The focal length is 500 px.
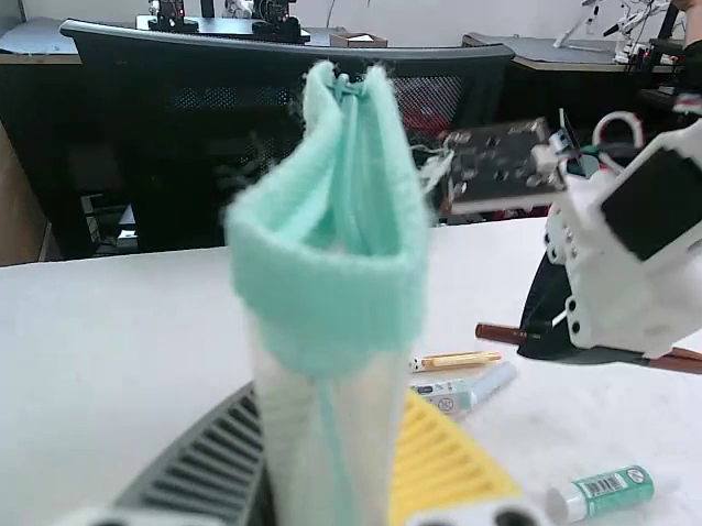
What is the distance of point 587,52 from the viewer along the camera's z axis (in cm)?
204.4

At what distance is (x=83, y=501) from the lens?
275 mm

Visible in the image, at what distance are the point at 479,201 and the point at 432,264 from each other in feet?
1.000

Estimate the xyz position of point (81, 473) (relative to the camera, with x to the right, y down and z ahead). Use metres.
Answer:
(-0.156, 0.122, 0.290)

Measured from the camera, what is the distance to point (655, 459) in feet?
1.041

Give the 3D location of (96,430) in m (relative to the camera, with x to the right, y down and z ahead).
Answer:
(-0.161, 0.106, 0.315)

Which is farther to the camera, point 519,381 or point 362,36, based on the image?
point 362,36

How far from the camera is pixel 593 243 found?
0.682 ft

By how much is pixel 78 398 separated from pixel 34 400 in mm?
28

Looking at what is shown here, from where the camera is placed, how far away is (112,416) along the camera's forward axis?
325 mm

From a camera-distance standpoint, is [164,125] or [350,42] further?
[350,42]

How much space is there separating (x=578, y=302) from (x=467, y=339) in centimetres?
19.2

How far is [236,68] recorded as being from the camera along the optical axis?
0.480 meters

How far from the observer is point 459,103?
604 mm

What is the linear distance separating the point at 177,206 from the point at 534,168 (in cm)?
53.6

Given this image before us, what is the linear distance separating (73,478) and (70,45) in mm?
1409

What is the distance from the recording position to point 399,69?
521mm

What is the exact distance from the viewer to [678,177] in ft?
0.591

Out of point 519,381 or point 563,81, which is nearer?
point 519,381

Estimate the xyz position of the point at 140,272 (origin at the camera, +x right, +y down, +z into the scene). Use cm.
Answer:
(-19.5, 0.9, 46.2)

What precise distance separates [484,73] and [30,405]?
534 millimetres

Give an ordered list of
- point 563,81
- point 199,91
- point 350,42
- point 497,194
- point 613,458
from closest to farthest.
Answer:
point 497,194 < point 613,458 < point 199,91 < point 350,42 < point 563,81

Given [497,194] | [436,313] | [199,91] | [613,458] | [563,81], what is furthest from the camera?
[563,81]
